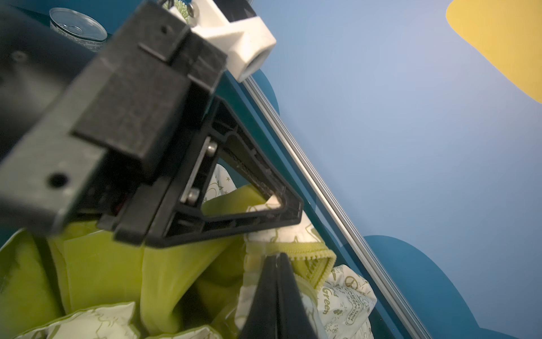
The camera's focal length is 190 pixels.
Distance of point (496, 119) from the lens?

0.355 metres

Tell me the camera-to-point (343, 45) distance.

0.500 metres

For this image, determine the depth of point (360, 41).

0.476 metres

